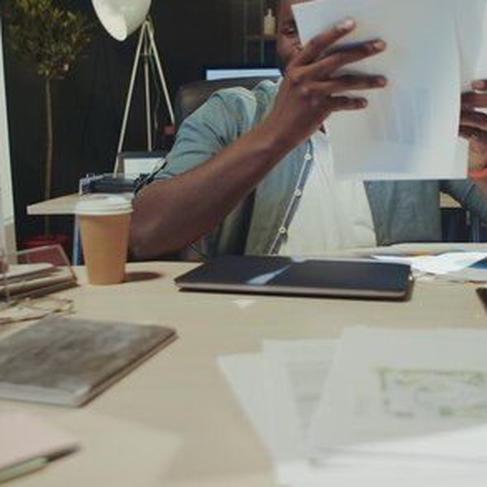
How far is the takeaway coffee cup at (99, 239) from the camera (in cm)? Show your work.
Opposite edges: (103, 194), (103, 285)
Physical size: about 13.9 cm
Size in pixels = 285 - 194 = 91 px
Focal length: about 650 px
Distance from the camera = focal length * physical size / size in pixels = 650 * 13.9 / 91 = 99.3 cm
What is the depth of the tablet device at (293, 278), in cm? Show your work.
Opposite edges: (177, 277), (413, 287)
Physical size: about 35.5 cm
Size in pixels = sqrt((413 - 177)^2 + (287 - 277)^2) = 236 px
Distance from the camera = focal length * physical size / size in pixels = 650 * 35.5 / 236 = 97.8 cm
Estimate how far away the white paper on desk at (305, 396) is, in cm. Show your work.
Opposite edges: (283, 339), (287, 486)
Physical size: about 12.9 cm
Size in pixels = sqrt((287 - 283)^2 + (486 - 339)^2) = 147 px
Distance from the camera = focal length * physical size / size in pixels = 650 * 12.9 / 147 = 57.0 cm
